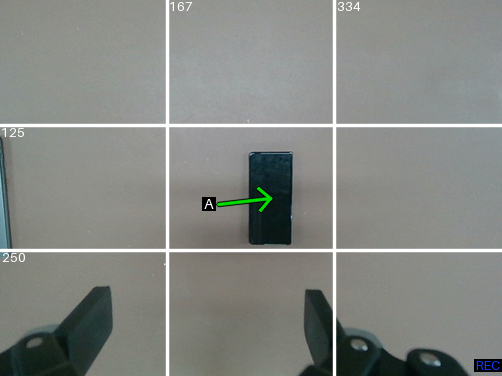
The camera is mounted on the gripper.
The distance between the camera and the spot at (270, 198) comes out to 54.3 cm.
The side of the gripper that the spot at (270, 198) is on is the right.
